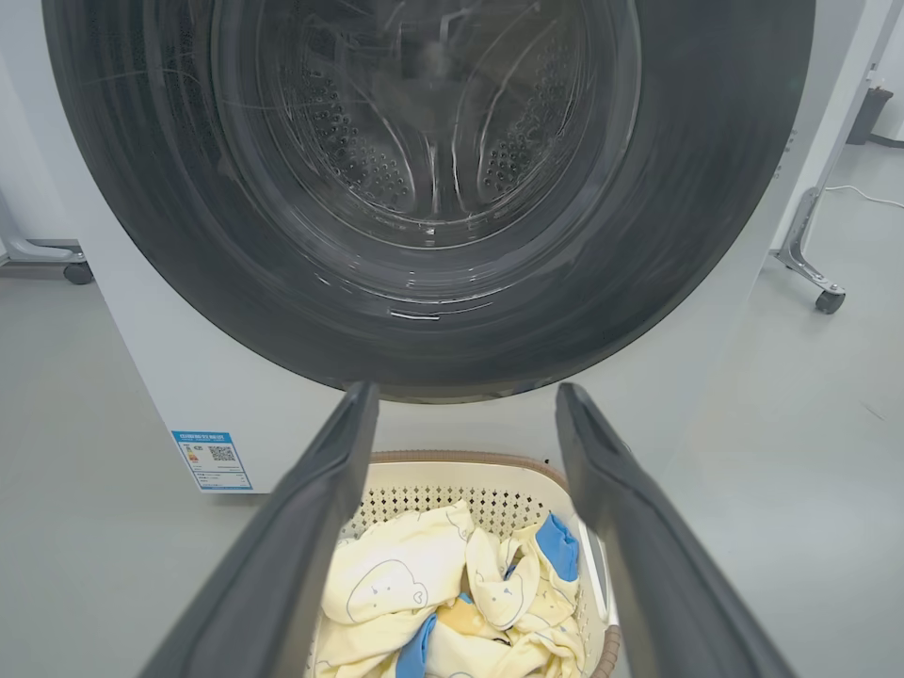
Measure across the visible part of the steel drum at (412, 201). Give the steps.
Physical span ≈ 45.7 cm
Endpoints: (106, 201), (758, 201)
Span in pixels = 758 − 106 = 652 px
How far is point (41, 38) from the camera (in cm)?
28.4
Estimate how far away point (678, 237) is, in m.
0.339
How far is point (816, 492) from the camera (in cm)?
62.6
